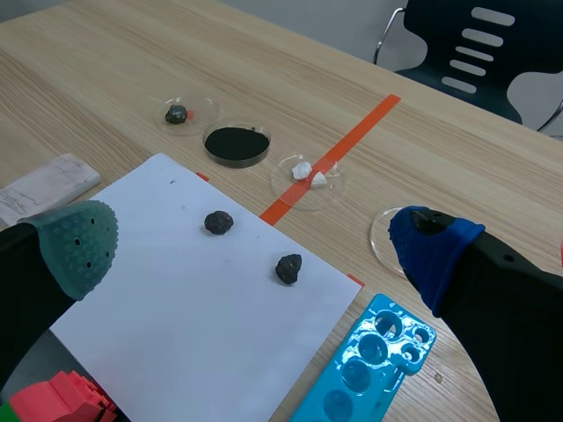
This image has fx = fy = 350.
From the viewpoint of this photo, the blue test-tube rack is 9.2 inches away.
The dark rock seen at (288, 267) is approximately 0.8 inches in width.
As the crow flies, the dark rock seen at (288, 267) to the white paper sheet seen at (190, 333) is 4.2 inches.
